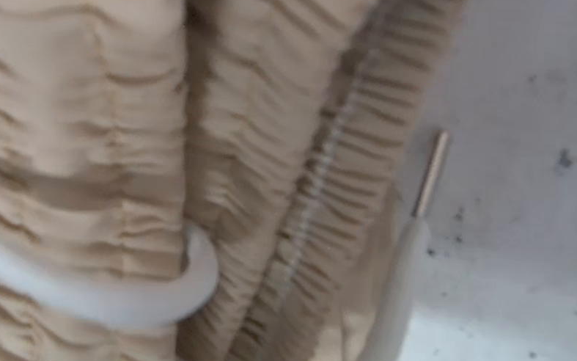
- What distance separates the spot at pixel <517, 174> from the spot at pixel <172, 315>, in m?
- About 0.083 m.
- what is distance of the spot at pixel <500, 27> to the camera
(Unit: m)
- The spot at pixel <500, 27> sits about 0.114 m away.
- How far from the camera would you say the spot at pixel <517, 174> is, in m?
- Around 0.123 m.
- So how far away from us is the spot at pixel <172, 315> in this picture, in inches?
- The depth is 3.0 in.
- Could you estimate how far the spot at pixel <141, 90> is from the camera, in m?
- Looks like 0.064 m.
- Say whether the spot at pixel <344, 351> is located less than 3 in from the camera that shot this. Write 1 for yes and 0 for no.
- 0
